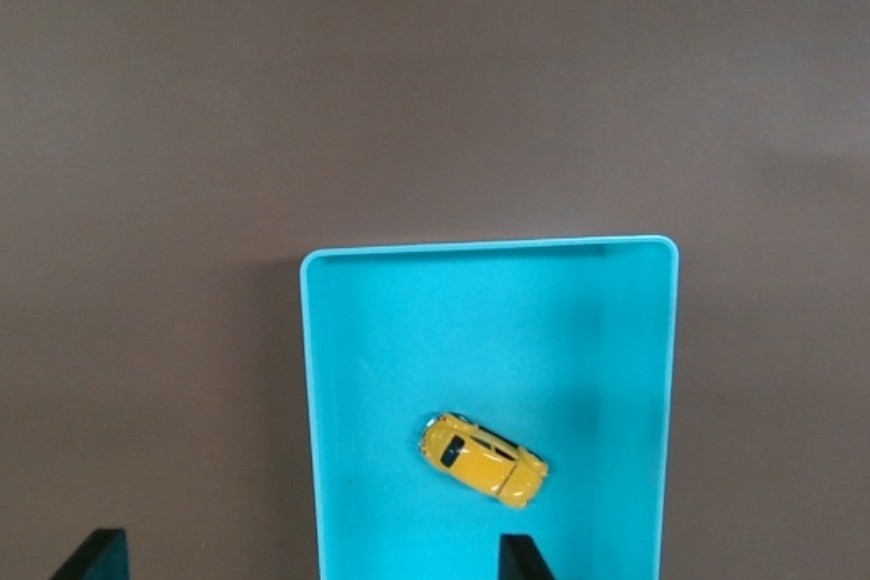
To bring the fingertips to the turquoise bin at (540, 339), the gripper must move 6.3 in right, 0.1 in up and 13.8 in forward.
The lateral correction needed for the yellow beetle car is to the right.
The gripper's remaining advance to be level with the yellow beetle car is 12.8 in.
